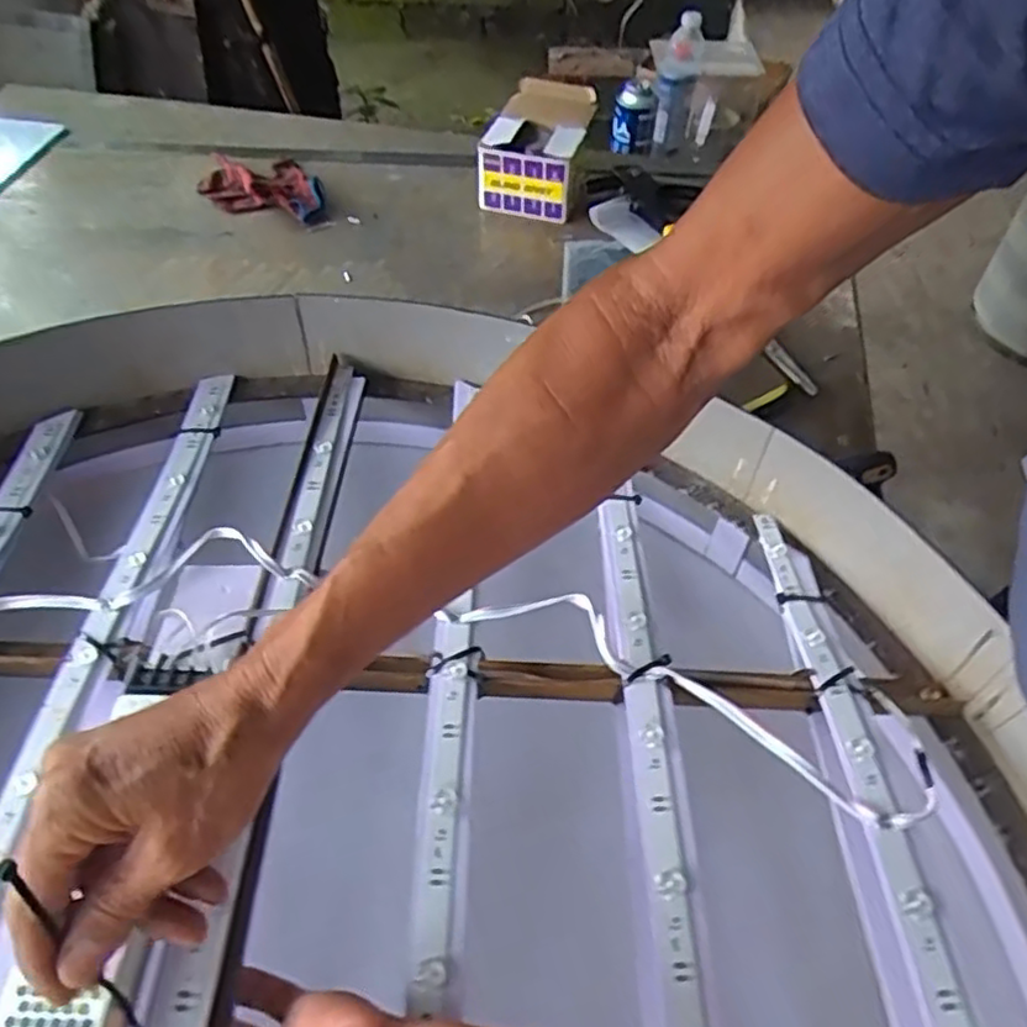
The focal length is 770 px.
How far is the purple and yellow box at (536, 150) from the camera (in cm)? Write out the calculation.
Edge pixels: (549, 79), (512, 216)
Actual size ~ 17.7 cm
Size in the image = sqrt((549 - 512)**2 + (216 - 79)**2) = 142 px
Depth = focal length * actual size / size in the image = 770 * 17.7 / 142 = 96.0 cm
